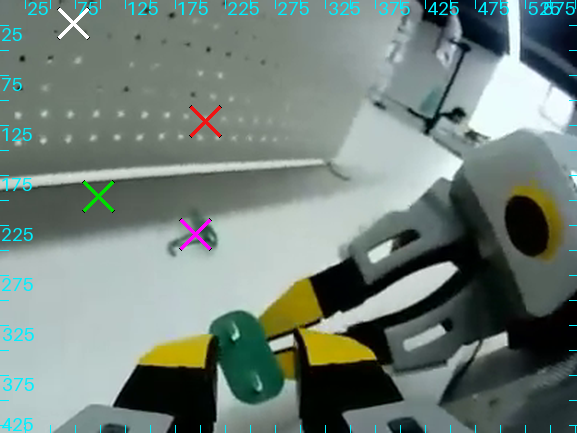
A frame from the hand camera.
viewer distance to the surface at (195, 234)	11.0 inches
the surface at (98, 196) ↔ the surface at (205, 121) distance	5.8 inches
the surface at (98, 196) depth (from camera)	10.2 inches
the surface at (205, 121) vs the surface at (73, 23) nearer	The surface at (73, 23)
